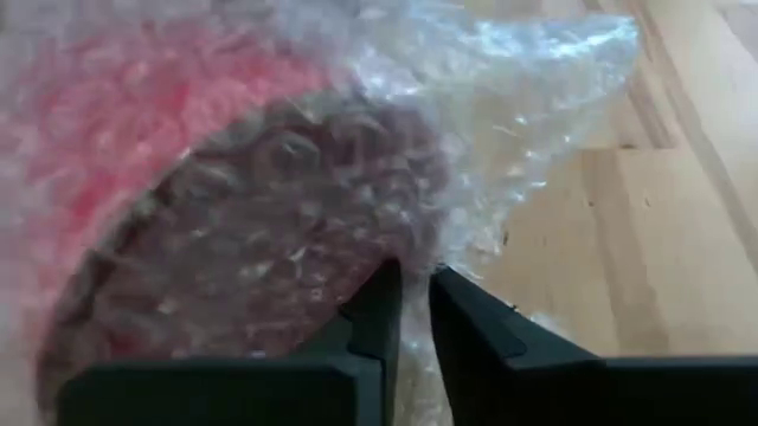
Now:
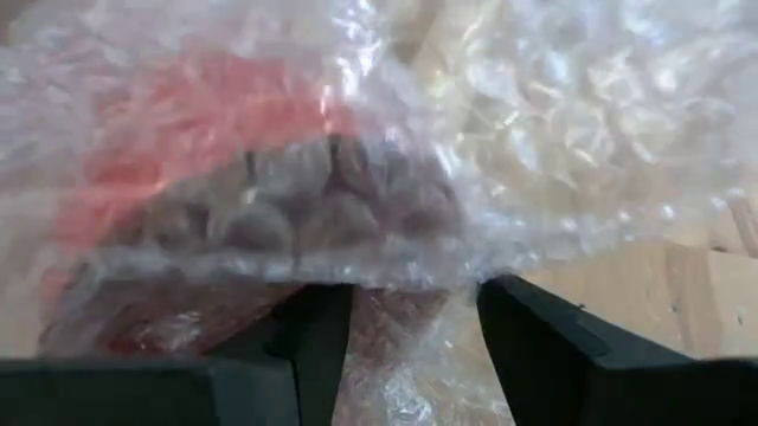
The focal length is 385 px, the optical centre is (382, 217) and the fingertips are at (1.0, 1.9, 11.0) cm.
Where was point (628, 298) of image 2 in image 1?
[549, 202]
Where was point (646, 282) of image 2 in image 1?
[565, 184]
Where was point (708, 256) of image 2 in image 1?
[617, 154]
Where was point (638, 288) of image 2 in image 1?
[560, 190]
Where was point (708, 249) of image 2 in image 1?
[617, 147]
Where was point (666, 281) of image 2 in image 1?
[582, 181]
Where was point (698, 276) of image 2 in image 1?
[609, 172]
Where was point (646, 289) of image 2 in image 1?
[565, 190]
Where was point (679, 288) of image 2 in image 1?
[593, 185]
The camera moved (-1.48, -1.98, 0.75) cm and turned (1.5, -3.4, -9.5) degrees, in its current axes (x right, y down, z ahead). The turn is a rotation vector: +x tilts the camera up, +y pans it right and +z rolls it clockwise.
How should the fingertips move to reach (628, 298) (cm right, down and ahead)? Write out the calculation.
Same point in image 1: (549, 202)
Lens distortion: small
With the camera's turn undone = (549, 202) rotated by (-1.5, 3.4, 9.5) degrees = (576, 242)
Parallax in y = 242 - 298 = -56 px
Pixels from centre = 242 - 217 = 25 px
Depth = (focal length * move down - pixels from centre * move ahead) / parallax = (385 * (-1.98) - 25 * 0.75) / (-56) = (-762.3 - 18.75) / (-56) = -781.05 / (-56) = 13.9 cm
Right of the camera = (x - centre x) * depth / focal length = (628 - 382) * 13.9 / 385 = 8.9 cm
Down from the camera = (y - centre y) * depth / focal length = (298 - 217) * 13.9 / 385 = 2.9 cm
From the fingertips = (right, down, depth) - fingertips = (8.9, 2.9, 13.9) - (1.0, 1.9, 11.0) = (7.9, 1.0, 2.9) cm
Would closing now pinch that exact spot? no
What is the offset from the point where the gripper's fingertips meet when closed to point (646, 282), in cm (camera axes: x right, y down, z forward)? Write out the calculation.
Same point in image 1: (565, 184)
Lens distortion: small
With the camera's turn undone = (565, 184) rotated by (-1.5, 3.4, 9.5) degrees = (596, 227)
Parallax in y = 227 - 282 = -55 px
Pixels from centre = 227 - 217 = 10 px
Depth = (focal length * move down - pixels from centre * move ahead) / parallax = (385 * (-1.98) - 10 * 0.75) / (-55) = (-762.3 - 7.5) / (-55) = -769.8 / (-55) = 14.0 cm
Right of the camera = (x - centre x) * depth / focal length = (646 - 382) * 14.0 / 385 = 9.6 cm
Down from the camera = (y - centre y) * depth / focal length = (282 - 217) * 14.0 / 385 = 2.4 cm
From the fingertips = (right, down, depth) - fingertips = (9.6, 2.4, 14.0) - (1.0, 1.9, 11.0) = (8.6, 0.5, 3.0) cm
Would closing now pinch that exact spot? no
